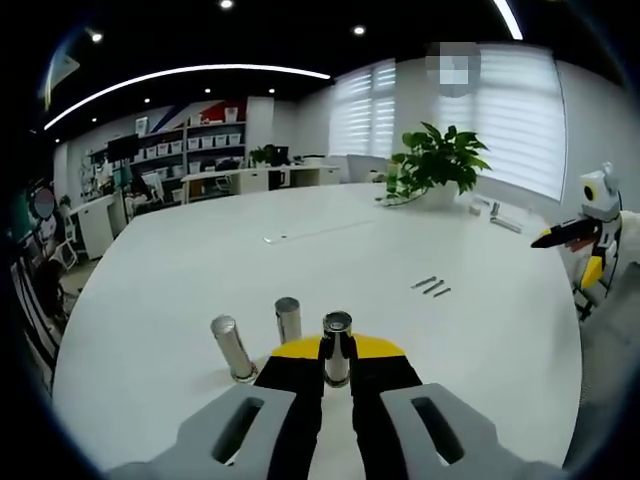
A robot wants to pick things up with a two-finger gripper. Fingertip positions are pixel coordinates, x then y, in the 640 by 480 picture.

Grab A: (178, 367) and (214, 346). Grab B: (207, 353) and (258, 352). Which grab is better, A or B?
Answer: B

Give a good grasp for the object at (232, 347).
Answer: [[210, 357], [255, 341]]

